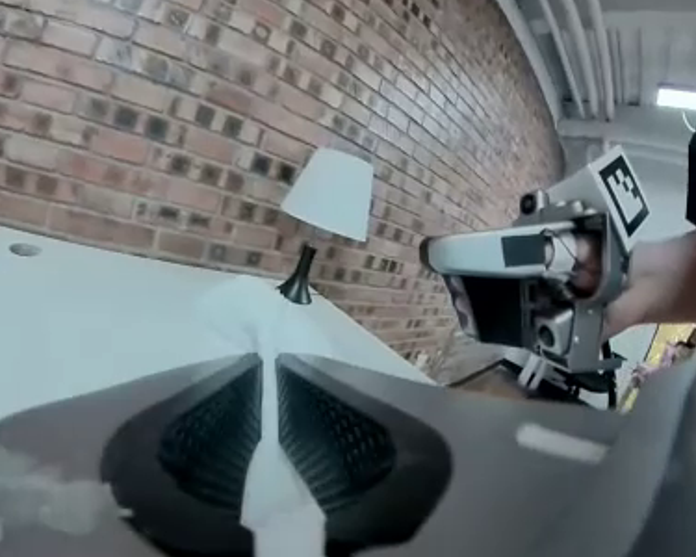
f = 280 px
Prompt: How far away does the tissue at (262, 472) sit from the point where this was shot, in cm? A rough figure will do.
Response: 23 cm

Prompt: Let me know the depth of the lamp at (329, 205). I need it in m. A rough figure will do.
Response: 0.57 m

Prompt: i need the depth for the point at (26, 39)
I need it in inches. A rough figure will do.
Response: 7 in

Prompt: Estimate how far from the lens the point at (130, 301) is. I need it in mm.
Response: 355 mm

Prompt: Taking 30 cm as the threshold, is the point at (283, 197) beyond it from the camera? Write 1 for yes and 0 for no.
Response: 1

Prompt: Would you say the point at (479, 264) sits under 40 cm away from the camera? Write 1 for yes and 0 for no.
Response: 1

